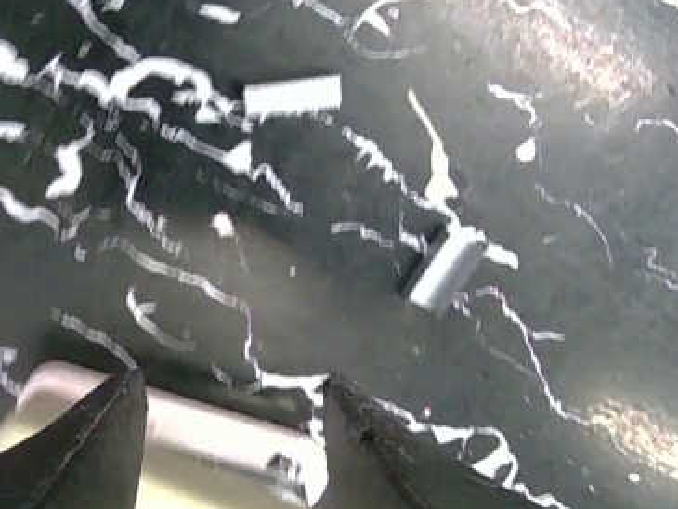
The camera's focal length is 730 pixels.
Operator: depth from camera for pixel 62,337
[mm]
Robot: ~223 millimeters
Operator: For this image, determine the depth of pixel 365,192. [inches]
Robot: ~8.6 inches
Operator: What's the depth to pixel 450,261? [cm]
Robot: ~23.0 centimeters
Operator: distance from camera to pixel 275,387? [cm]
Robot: ~24.0 centimeters
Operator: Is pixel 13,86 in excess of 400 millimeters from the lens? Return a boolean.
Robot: false
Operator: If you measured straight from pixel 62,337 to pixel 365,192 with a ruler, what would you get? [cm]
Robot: ~10.6 centimeters
